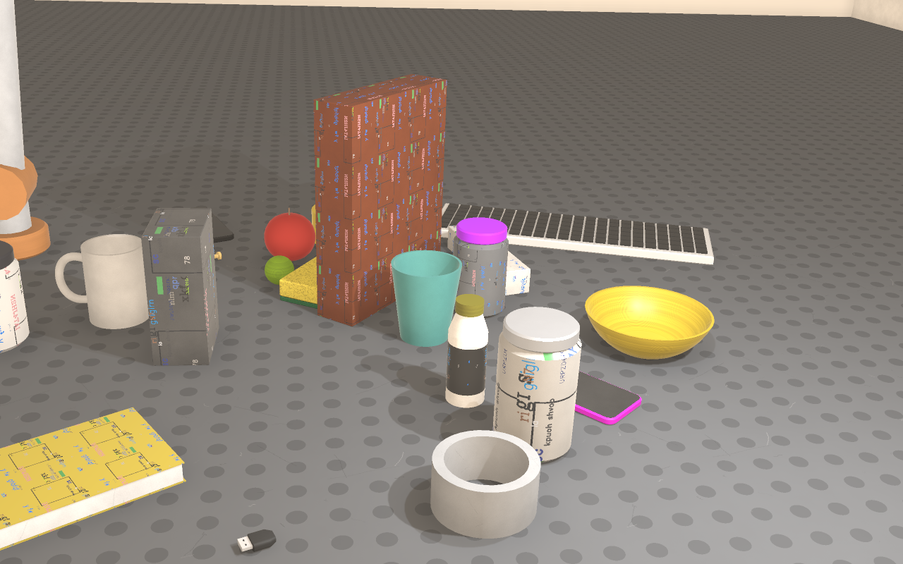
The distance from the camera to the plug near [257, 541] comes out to 30.8 inches.
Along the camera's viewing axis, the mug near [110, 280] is 44.0 inches out.
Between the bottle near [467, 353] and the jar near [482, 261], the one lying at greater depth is the jar.
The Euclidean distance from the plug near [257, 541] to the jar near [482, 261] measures 19.7 inches.
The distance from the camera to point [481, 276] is 46.5 inches.
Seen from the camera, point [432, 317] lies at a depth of 43.8 inches.
